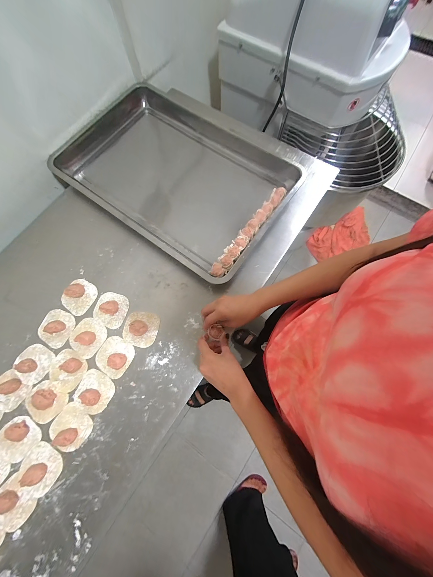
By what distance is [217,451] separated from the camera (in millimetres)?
1065

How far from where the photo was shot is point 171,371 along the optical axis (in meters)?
0.447

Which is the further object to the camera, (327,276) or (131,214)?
(131,214)

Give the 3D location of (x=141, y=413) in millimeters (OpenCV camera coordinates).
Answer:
(-157, 260, 425)

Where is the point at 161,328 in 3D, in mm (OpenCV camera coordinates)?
(-126, 91, 471)

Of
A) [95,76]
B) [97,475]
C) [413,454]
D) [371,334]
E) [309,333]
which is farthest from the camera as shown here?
[95,76]

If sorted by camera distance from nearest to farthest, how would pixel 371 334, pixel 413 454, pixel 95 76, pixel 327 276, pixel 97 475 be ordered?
pixel 413 454, pixel 371 334, pixel 327 276, pixel 97 475, pixel 95 76

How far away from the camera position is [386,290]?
16.2cm

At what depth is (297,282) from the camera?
14.67 inches

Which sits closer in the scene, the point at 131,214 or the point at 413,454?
the point at 413,454

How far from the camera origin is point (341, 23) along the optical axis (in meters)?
0.527

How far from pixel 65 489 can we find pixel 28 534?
0.087 meters

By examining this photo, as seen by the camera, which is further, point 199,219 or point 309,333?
point 199,219

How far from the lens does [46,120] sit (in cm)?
52.1

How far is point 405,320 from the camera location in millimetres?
148

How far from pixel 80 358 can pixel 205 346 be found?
0.289 metres

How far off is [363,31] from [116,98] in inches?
27.79

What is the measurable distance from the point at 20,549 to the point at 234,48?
1.319m

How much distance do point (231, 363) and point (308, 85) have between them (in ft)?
2.684

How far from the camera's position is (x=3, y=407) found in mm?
431

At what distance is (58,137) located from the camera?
554 millimetres

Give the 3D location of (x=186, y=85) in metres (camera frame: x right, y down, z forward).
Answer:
(-0.116, -0.792, 0.797)

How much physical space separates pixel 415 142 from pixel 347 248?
0.967 meters
